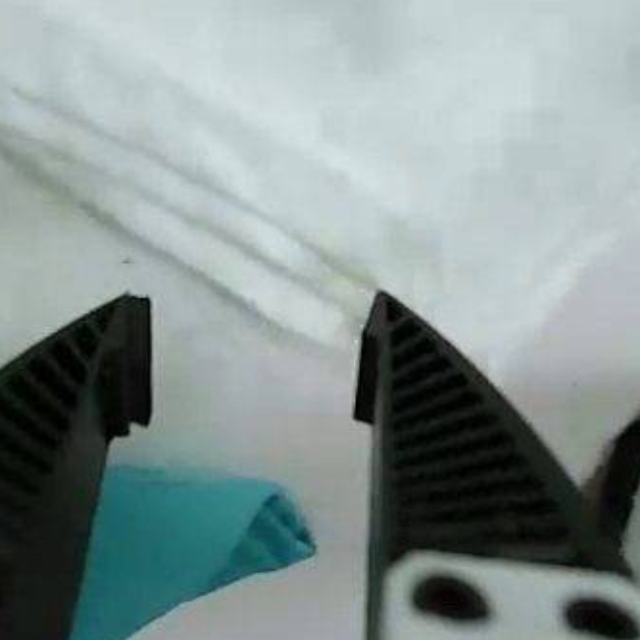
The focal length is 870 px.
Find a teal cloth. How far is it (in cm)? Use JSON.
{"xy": [179, 541], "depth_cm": 20.1}
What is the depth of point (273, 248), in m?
0.183
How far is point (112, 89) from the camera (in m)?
0.159
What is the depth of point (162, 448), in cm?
20.6
